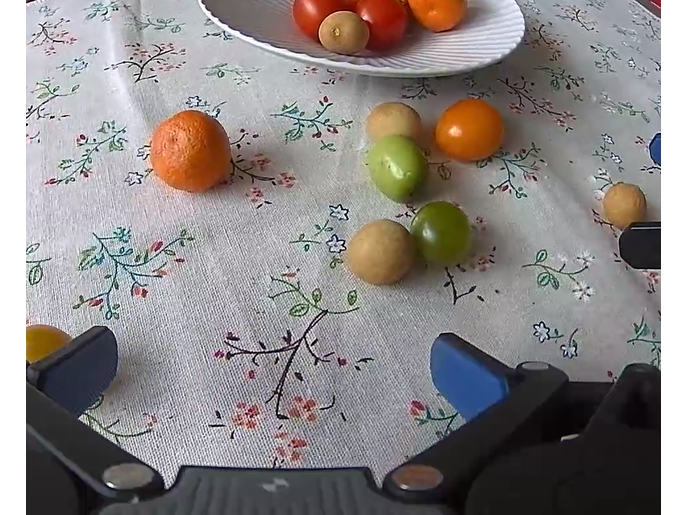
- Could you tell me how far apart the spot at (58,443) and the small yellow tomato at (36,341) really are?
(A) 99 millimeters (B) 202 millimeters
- (A)
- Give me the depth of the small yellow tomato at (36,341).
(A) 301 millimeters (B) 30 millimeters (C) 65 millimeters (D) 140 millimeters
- (D)
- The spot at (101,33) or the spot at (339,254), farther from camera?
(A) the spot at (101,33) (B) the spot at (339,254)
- (A)
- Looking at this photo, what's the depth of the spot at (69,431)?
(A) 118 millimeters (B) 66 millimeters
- (B)
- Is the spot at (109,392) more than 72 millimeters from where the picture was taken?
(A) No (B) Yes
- (B)
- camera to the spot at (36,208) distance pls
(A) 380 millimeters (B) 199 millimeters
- (B)
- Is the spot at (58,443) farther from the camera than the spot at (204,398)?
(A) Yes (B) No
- (B)
